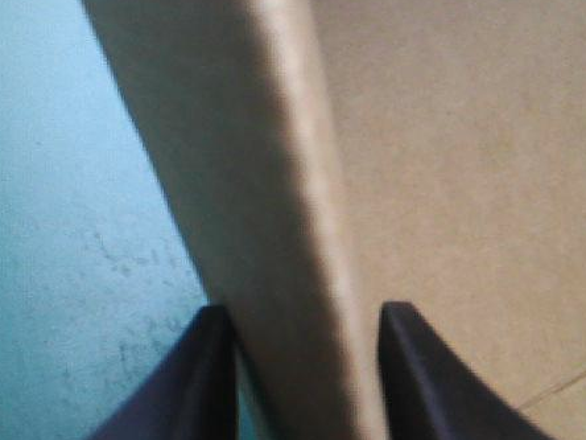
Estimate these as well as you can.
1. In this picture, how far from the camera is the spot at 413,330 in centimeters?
10.3 cm
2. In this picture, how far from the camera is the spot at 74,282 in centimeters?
39.7 cm
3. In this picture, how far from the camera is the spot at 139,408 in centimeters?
8.5 cm
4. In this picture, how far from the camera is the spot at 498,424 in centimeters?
7.8 cm
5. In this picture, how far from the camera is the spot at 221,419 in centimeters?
9.9 cm
